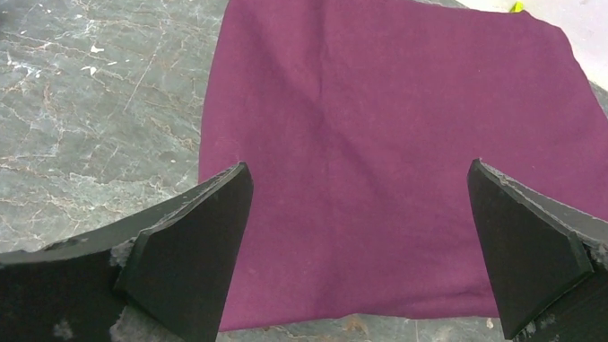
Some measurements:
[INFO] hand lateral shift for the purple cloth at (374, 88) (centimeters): right: 1.2
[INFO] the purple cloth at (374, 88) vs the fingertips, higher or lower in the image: higher
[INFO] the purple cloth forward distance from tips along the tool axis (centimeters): 17.6
